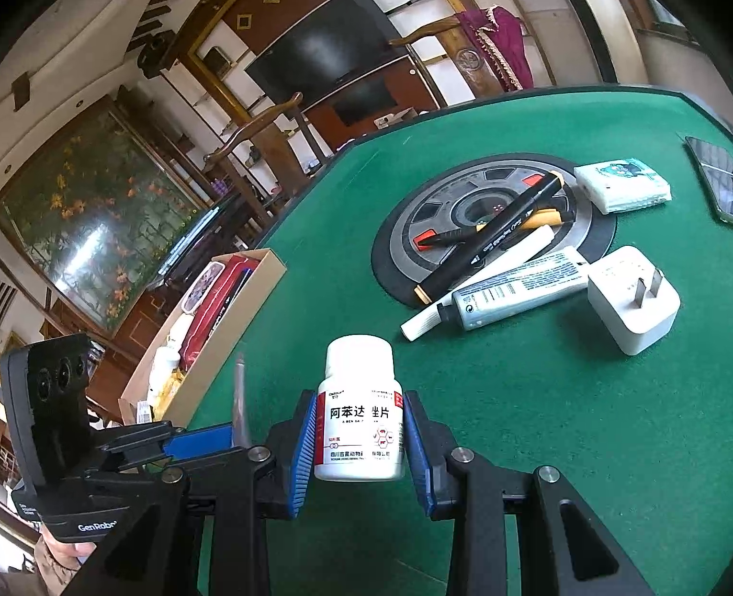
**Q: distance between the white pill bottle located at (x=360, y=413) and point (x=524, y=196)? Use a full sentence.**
The straight-line distance between the white pill bottle located at (x=360, y=413) and point (x=524, y=196) is 18.6 centimetres.

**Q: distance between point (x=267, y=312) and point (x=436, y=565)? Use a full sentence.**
The straight-line distance between point (x=267, y=312) and point (x=436, y=565) is 30.1 centimetres.

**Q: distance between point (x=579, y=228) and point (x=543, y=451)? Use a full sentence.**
The straight-line distance between point (x=579, y=228) and point (x=543, y=451) is 15.7 centimetres.

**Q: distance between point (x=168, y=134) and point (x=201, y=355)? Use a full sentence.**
The straight-line distance between point (x=168, y=134) and point (x=201, y=355) is 373.0 centimetres.

